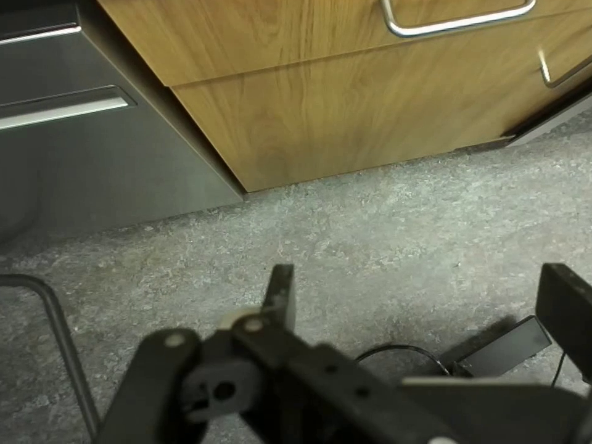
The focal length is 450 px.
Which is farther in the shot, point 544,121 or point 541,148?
point 541,148

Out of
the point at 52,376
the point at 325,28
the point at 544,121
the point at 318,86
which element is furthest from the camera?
the point at 52,376

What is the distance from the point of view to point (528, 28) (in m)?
0.404

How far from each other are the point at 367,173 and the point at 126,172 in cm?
60.2

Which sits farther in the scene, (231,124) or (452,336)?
(452,336)

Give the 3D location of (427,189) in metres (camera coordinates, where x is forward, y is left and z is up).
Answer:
(1.013, -0.299, 0.075)

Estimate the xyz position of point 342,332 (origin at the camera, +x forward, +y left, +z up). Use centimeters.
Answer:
(97.1, -10.1, -23.9)

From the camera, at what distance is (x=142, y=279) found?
0.982m

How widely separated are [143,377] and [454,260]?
0.975 m

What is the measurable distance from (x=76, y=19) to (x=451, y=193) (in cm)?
90.4

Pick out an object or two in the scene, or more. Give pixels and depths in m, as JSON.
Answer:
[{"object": "drawer", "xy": [274, 37], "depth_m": 0.324}, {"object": "wooden panel", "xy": [360, 117], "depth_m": 0.570}, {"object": "floor", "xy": [391, 234], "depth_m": 0.995}]

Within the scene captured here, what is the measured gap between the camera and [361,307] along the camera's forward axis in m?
0.976

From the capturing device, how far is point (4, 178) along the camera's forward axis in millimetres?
465

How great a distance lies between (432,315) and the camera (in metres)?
0.975

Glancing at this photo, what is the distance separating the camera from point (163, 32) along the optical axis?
11.49 inches

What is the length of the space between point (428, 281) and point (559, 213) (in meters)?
0.364

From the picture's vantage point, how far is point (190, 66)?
0.342 metres

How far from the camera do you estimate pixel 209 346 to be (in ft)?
0.383
